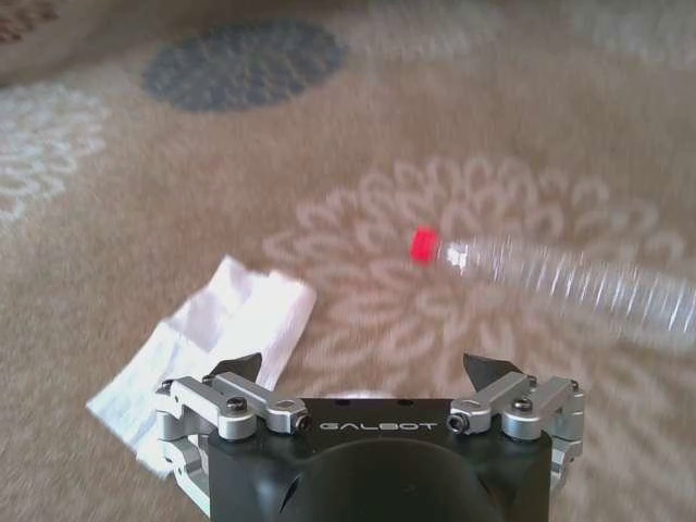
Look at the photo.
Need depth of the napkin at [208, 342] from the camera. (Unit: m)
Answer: 0.376 m.
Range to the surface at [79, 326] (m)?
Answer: 0.402 m.
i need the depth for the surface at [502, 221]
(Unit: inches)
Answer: 17.8 in.
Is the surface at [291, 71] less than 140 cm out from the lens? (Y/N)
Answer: Y.
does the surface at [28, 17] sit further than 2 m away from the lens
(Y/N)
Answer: N.
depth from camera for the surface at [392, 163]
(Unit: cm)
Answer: 53.2 cm.
